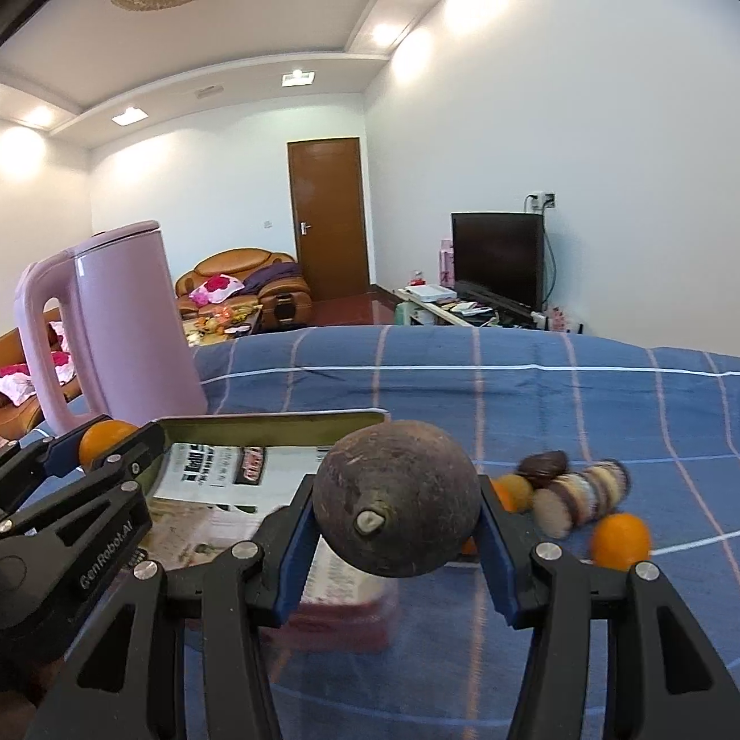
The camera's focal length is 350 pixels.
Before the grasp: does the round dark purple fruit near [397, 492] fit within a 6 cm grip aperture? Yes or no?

Yes.

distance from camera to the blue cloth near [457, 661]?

12.4 cm.

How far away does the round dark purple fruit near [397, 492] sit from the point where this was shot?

8.3 cm.

